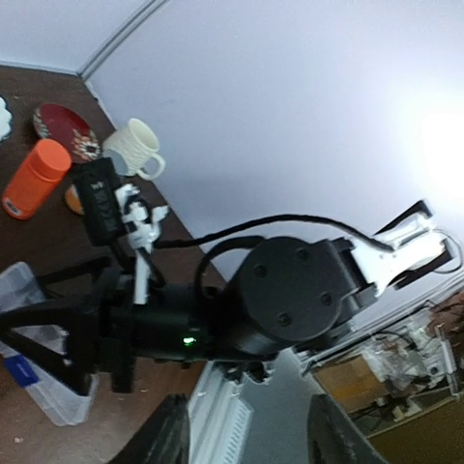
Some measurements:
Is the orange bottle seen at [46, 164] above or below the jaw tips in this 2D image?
above

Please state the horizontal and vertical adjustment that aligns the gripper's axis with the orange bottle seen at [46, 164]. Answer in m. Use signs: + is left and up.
+0.232, +0.036

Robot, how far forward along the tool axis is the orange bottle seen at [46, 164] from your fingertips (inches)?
10.3

